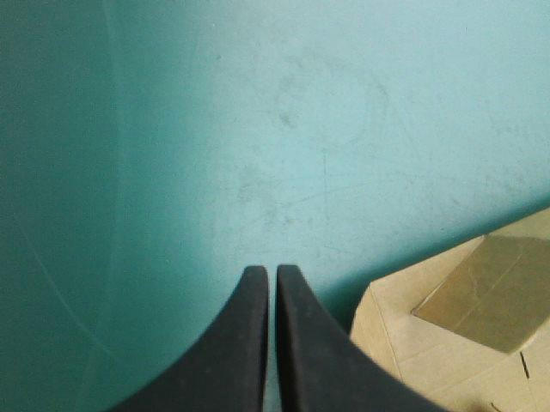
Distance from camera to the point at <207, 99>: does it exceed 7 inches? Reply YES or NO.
YES

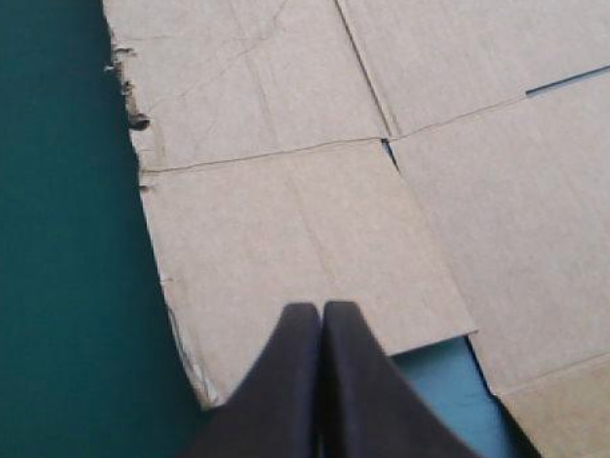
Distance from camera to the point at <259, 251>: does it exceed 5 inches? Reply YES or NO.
YES

